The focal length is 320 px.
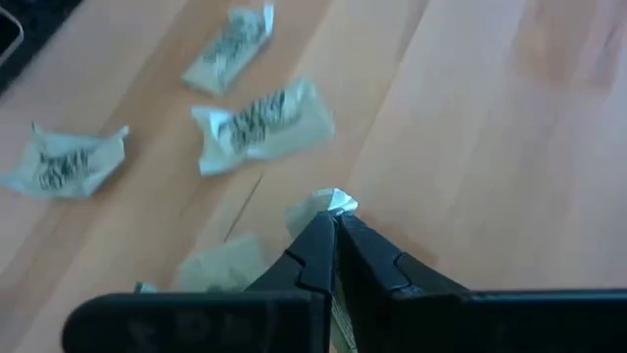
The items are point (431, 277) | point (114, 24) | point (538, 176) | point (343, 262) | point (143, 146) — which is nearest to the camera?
point (431, 277)

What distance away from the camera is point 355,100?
0.145 meters

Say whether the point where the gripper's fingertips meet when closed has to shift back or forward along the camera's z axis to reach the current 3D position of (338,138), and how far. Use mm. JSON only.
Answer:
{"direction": "forward", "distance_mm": 30}

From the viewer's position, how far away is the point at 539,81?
13.9 cm

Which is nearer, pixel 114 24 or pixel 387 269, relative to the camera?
pixel 387 269

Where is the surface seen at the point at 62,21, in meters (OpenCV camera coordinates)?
(-0.142, -0.087, 0.180)

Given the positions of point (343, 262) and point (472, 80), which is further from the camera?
point (472, 80)

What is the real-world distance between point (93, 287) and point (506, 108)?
0.187 meters

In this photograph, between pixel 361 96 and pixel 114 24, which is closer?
pixel 361 96

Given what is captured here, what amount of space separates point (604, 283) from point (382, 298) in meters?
0.103

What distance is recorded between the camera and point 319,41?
15.8 centimetres

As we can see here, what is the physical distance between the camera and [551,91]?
137mm

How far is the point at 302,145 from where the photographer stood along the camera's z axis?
139 millimetres

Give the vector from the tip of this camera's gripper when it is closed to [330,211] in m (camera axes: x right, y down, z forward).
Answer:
(-0.004, -0.006, 0.000)

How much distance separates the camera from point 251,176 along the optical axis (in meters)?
0.137

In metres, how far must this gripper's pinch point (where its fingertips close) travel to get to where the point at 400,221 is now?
0.028

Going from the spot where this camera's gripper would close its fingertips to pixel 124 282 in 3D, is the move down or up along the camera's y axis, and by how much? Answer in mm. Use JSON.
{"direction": "down", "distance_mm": 25}

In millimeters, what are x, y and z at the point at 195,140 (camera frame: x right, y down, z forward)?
(-53, -15, 146)

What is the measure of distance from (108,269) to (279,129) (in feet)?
0.297

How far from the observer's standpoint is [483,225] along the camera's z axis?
0.121 meters

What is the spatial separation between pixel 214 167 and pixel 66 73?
0.108 meters

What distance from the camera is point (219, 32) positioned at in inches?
6.57

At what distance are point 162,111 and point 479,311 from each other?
156 millimetres

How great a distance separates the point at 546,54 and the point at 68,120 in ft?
0.753

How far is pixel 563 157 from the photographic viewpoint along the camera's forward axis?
0.415 ft

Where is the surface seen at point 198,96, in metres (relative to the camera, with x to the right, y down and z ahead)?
(-0.055, -0.038, 0.154)

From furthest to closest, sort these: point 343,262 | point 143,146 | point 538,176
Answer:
point 143,146
point 538,176
point 343,262
